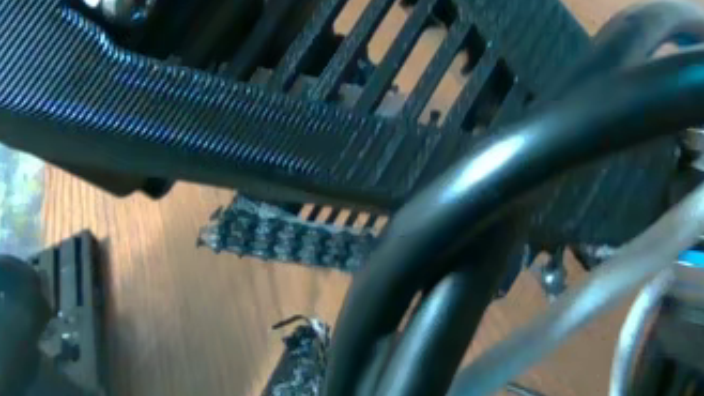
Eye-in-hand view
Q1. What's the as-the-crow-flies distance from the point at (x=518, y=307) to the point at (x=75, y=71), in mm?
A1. 394

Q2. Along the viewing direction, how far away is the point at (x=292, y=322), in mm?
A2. 481

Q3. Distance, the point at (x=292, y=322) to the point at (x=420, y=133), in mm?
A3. 418

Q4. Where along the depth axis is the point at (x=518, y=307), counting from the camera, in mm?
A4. 433

